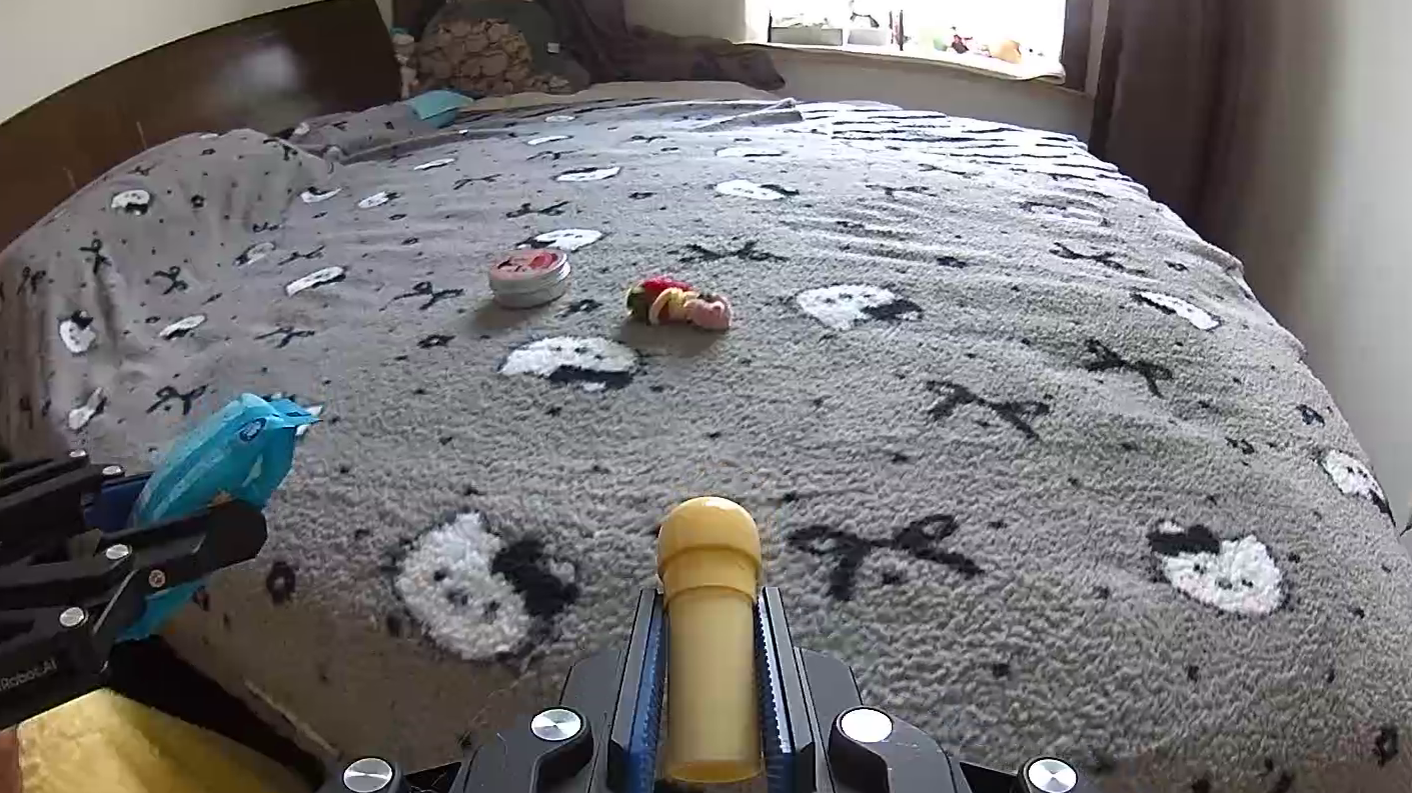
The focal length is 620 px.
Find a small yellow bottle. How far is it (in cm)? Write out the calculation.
Location: (709, 632)
Endpoints: (669, 642), (754, 640)
Span in the image = sqrt((754 - 669)^2 + (642 - 640)^2) = 85 px
True span ≈ 1.5 cm
Distance = focal length * true span / span in the image = 620 * 1.5 / 85 = 10.9 cm
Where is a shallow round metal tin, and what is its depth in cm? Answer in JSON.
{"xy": [529, 277], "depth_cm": 46.7}
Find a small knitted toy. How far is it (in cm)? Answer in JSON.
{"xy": [678, 301], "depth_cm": 42.9}
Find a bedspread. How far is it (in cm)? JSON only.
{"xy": [904, 423], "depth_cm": 33.6}
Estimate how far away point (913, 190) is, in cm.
66.0
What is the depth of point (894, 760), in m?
0.068
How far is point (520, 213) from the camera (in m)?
0.684
